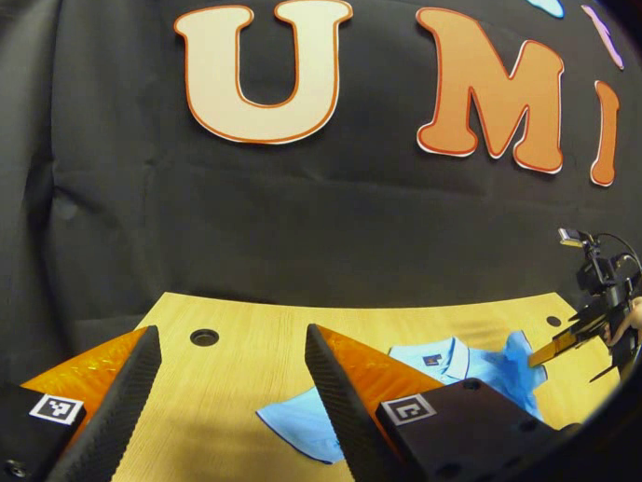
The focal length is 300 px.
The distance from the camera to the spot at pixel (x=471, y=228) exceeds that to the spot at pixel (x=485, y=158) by 3.0 inches.
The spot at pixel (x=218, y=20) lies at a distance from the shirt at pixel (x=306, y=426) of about 30.0 inches.
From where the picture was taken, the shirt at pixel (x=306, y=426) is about 13.5 inches away.
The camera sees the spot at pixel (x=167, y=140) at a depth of 19.4 inches.
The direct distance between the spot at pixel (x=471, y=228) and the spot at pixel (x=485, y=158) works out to 6.1 inches.
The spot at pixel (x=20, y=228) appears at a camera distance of 12.3 inches.
